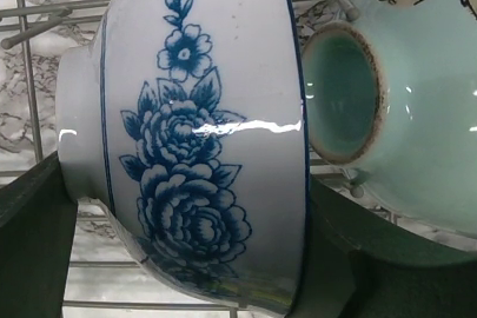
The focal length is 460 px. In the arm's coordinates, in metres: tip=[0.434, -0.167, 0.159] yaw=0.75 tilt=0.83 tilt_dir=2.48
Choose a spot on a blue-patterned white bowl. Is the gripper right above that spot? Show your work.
Blue-patterned white bowl: pixel (180, 108)
Going straight down, the gripper lands at: (175, 158)
Gap right in the image: about 0.011 m
Gap up in the image: about 0.020 m
Image right, in the arm's axes = (cos(yaw), sin(yaw)) = (cos(0.75), sin(0.75)) = (0.732, 0.682)
Image up, in the arm's axes = (-sin(yaw), cos(yaw)) = (-0.682, 0.732)
Move = gap right * image right + gap up * image up = 0.011 * (0.732, 0.682) + 0.020 * (-0.682, 0.732) = (-0.006, 0.022) m
Goal = tip + move = (0.434, -0.167) + (-0.006, 0.022) = (0.428, -0.145) m
Length of the move = sqrt((-0.006)^2 + 0.022^2) = 0.023 m
Lined up (within 0.02 m)? 0.023 >= 0.02, so no
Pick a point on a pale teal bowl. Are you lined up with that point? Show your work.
Pale teal bowl: pixel (439, 93)
Going straight down, the gripper lands at: (175, 158)
Gap right in the image: about 0.081 m
Gap up in the image: about 0.021 m
Image right, in the arm's axes = (cos(yaw), sin(yaw)) = (cos(0.75), sin(0.75)) = (0.732, 0.682)
Image up, in the arm's axes = (-sin(yaw), cos(yaw)) = (-0.682, 0.732)
Move = gap right * image right + gap up * image up = 0.081 * (0.732, 0.682) + 0.021 * (-0.682, 0.732) = (0.045, 0.071) m
Goal = tip + move = (0.434, -0.167) + (0.045, 0.071) = (0.479, -0.096) m
Length of the move = sqrt(0.045^2 + 0.071^2) = 0.084 m
Lined up (within 0.02 m)? 0.084 >= 0.02, so no
